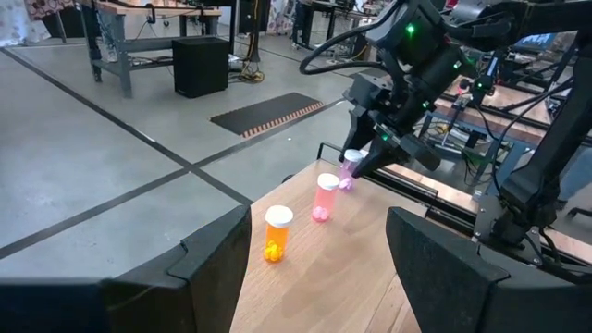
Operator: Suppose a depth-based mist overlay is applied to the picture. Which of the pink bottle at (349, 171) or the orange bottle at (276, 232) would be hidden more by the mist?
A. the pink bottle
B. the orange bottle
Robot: A
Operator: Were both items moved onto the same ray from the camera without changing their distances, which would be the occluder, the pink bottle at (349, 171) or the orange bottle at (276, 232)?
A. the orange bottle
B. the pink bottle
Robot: A
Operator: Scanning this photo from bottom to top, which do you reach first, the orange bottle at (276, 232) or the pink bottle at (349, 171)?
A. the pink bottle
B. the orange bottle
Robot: B
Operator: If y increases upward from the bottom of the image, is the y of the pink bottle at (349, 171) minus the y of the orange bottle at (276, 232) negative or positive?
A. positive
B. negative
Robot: A
